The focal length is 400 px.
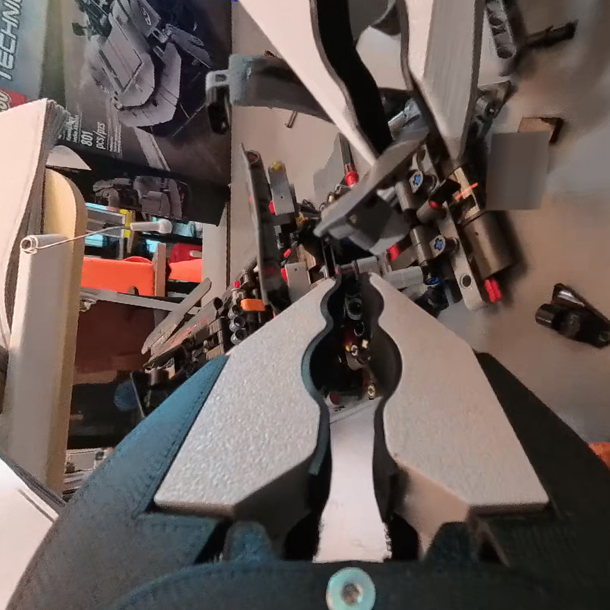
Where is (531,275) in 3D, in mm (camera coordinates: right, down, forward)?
(82, -10, 133)

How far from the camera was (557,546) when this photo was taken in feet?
0.170

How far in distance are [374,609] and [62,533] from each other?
0.155 ft

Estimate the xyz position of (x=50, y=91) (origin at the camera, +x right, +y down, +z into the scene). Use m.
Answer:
(-0.264, -0.228, 0.477)

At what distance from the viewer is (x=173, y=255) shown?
4.278 meters

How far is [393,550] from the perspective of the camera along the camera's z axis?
185 millimetres

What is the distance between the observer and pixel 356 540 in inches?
8.64

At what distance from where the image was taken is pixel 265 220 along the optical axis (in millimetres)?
151

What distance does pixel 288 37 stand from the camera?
111 mm

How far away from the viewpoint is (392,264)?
0.568ft

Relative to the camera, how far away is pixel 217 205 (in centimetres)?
56.2

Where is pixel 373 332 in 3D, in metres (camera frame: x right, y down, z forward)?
(0.020, 0.008, 0.106)

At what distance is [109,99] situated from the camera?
50.2 centimetres
